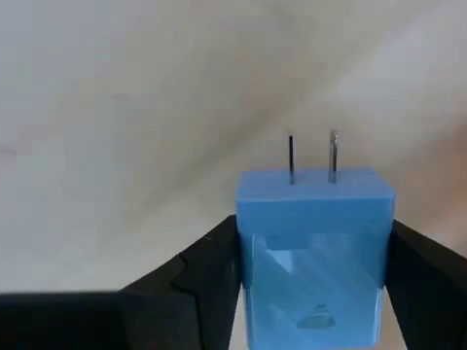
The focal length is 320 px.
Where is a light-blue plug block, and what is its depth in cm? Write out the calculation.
Position in the image: (315, 247)
Endpoints: (241, 257), (385, 257)
Span in pixels = 385 - 241 = 144 px
True span ~ 4.2 cm
Distance from the camera = focal length * true span / span in pixels = 320 * 4.2 / 144 = 9.3 cm
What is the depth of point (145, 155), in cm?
11.6
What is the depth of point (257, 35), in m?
0.109
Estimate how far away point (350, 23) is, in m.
0.110
